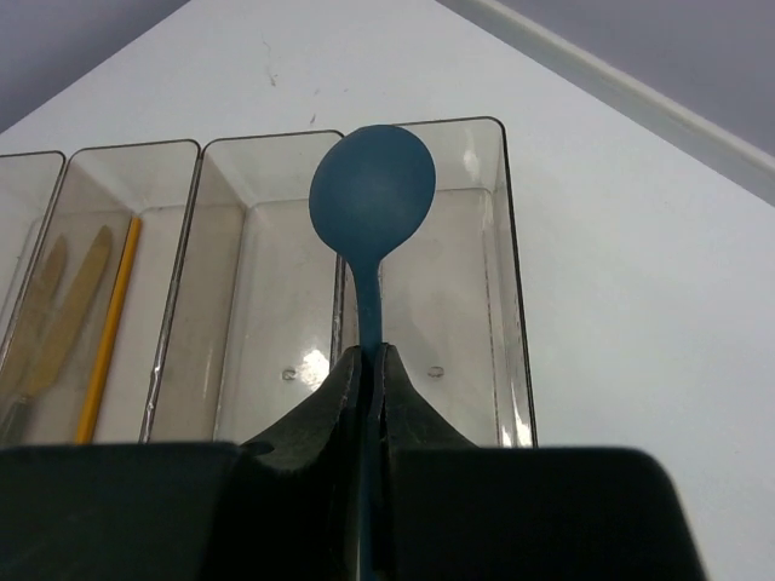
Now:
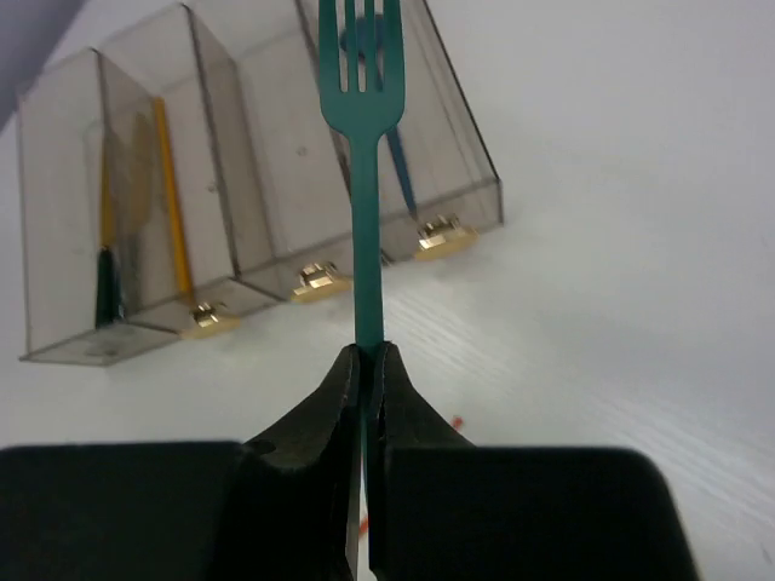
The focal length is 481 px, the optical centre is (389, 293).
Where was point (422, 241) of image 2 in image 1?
out of view
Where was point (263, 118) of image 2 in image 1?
[254, 302]
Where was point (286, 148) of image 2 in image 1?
[268, 360]
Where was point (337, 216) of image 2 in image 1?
hidden
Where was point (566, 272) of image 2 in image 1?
out of view
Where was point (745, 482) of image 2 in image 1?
out of view
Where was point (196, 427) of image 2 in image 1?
out of view
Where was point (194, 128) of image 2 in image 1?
[164, 277]
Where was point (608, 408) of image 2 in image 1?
out of view
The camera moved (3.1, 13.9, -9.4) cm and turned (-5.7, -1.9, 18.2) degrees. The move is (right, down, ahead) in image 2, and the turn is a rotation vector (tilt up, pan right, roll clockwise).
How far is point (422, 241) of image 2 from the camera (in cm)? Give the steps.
In image 1: out of view, so can't triangulate
Depth by eye: about 27.5 cm
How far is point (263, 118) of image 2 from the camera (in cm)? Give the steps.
In image 1: (254, 302)
Lens distortion: small
Without the rotation = (254, 302) rotated by (5.7, 1.9, -18.2) degrees = (273, 294)
Disparity in y = 294 - 118 = 176 px
Pixels from centre = 294 - 293 = 1 px
Depth = (focal length * move down - pixels from centre * move ahead) / disparity = (481 * 13.9 - 1 * (-9.4)) / 176 = (6685.9 - (-9.4)) / 176 = 6695.3 / 176 = 38.0 cm
